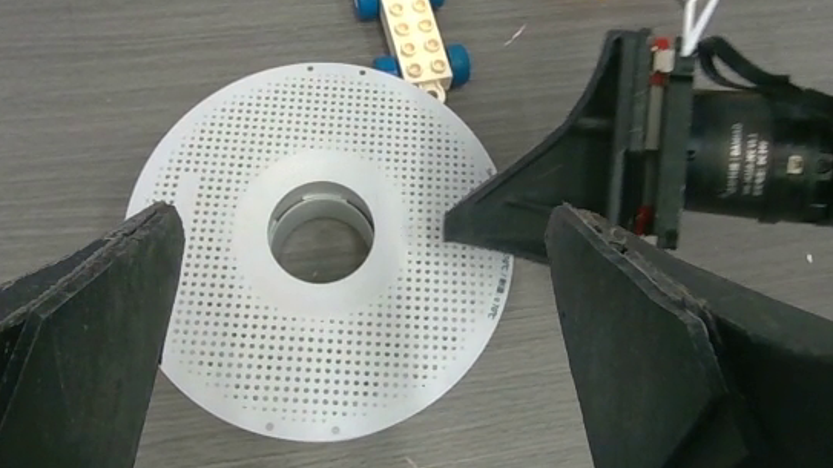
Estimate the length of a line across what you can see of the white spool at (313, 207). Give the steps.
Real size ≈ 19.5 cm
Endpoints: (283, 68), (364, 434)
Apparent size = √((364 − 283)² + (434 − 68)²) = 375 px
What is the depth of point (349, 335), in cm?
31.8
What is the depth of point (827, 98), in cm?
27.0
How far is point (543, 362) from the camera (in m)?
0.383
